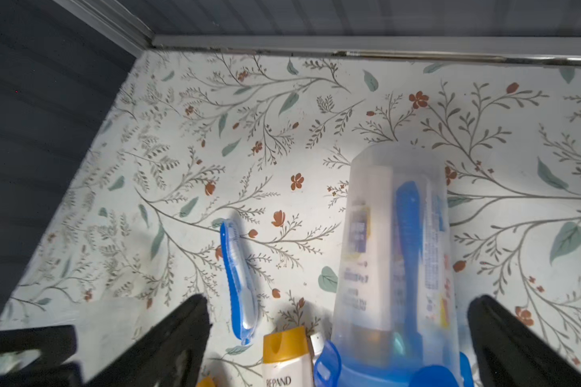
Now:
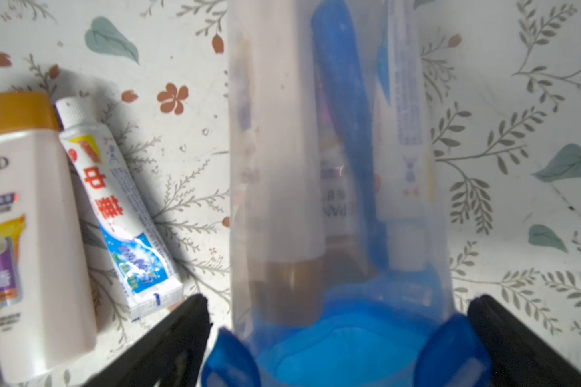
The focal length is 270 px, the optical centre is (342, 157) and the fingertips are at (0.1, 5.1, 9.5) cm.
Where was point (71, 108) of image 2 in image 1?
[318, 339]
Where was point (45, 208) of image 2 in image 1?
out of view
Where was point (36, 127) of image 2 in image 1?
[302, 354]
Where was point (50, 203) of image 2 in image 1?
out of view
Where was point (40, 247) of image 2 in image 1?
out of view
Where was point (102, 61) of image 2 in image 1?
[327, 296]
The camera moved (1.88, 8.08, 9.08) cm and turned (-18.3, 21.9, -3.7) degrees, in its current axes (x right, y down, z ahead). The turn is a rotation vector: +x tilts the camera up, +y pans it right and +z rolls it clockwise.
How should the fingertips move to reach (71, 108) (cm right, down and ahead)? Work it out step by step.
Match in image 1: (318, 339)
Lens distortion: small
Corrected for the turn = (318, 339) rotated by (18.3, -21.9, 3.7) degrees = (207, 240)
Shift in x = 207 - 71 = 136 px
Pixels from centre = 207 - 342 = -135 px
Depth = (focal length × move right - pixels from centre × move ahead) / shift = (270 × 1.88 - (-135) × 9.08) / 136 = (507.6 - (-1225.8)) / 136 = 1733.4 / 136 = 12.7 cm
Right of the camera = (x - centre x) × depth / focal length = (71 - 342) × 12.7 / 270 = -12.7 cm
Down from the camera = (y - centre y) × depth / focal length = (108 - 157) × 12.7 / 270 = -2.3 cm
Offset = (right, down, depth) - fingertips = (-12.7, -2.3, 12.7) - (0.1, 5.1, 9.5) = (-12.8, -7.4, 3.2) cm
Would the fingertips close on that exact spot? no
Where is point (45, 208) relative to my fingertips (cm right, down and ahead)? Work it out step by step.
Match in image 1: out of view, so can't triangulate
Depth by eye ≈ 11.9 cm
Right of the camera ≈ -13.2 cm
Down from the camera ≈ 2.1 cm
Offset = (right, down, depth) - fingertips = (-13.2, 2.1, 11.9) - (0.1, 5.1, 9.5) = (-13.3, -3.0, 2.4) cm
Would the fingertips close on that exact spot? no
